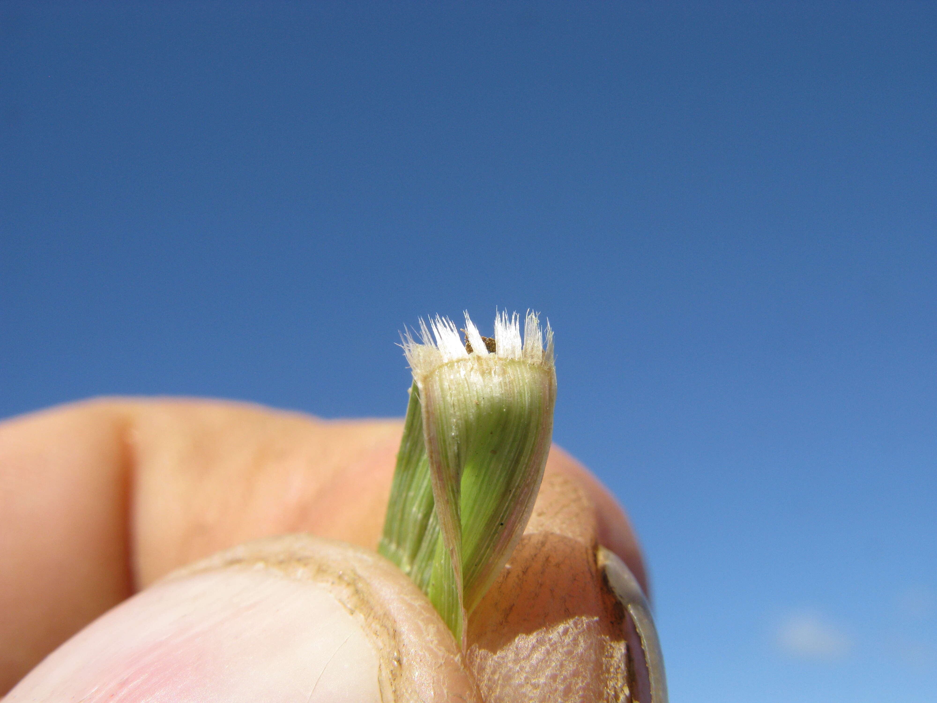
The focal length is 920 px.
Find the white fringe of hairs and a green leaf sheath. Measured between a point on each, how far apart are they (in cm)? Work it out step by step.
White fringe of hairs: at (455, 346), depth ≈ 3.9 cm
Green leaf sheath: at (467, 476), depth ≈ 4.1 cm
Offset across the image ≈ 0.6 cm
Depth offset = 4.1 − 3.9 = 0.2 cm
Straight-line distance = √(offset across the image² + depth offset²) = √(0.6² + 0.2²) = 0.6 cm
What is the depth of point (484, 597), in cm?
4.4
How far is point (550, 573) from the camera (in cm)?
4.5
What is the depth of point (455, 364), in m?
0.038
